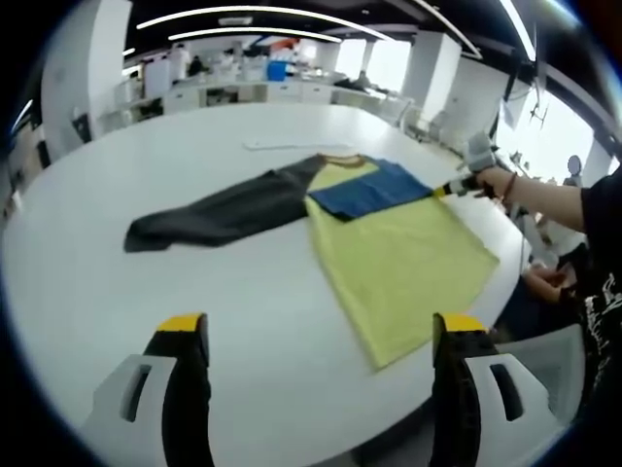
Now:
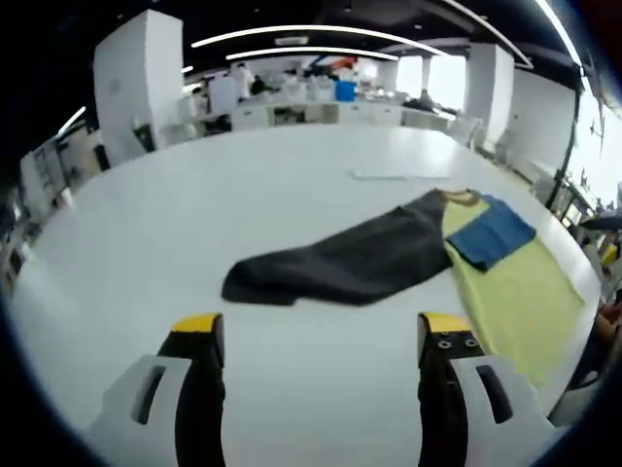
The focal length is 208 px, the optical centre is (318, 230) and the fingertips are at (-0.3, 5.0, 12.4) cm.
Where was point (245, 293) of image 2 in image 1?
[137, 243]
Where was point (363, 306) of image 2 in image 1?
[217, 247]
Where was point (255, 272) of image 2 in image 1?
[143, 226]
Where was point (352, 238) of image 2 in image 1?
[221, 197]
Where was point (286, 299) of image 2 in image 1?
[163, 245]
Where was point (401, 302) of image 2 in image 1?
[251, 244]
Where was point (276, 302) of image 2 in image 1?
[157, 248]
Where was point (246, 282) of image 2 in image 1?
[136, 234]
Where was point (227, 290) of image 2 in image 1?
[126, 243]
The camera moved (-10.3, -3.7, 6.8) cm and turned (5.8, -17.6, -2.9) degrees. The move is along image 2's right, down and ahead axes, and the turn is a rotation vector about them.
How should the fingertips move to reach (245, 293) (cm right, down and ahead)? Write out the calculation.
Same point in image 1: (137, 243)
Lens distortion: too large to triangulate
Estimated depth ~ 21.1 cm
Right of the camera ~ -8.1 cm
Down from the camera ~ 6.9 cm
Offset = (right, down, depth) - fingertips = (-8.1, 6.9, 21.1) - (-0.3, 5.0, 12.4) = (-7.8, 1.9, 8.7) cm
If I closed now, would that point be between the fingertips? no
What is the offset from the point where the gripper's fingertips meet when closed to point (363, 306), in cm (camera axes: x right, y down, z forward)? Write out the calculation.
Same point in image 1: (217, 247)
Lens distortion: too large to triangulate
Estimated depth ~ 20.7 cm
Right of the camera ~ 4.8 cm
Down from the camera ~ 8.2 cm
Offset = (right, down, depth) - fingertips = (4.8, 8.2, 20.7) - (-0.3, 5.0, 12.4) = (5.1, 3.2, 8.3) cm
If I closed now, would that point be between the fingertips? no
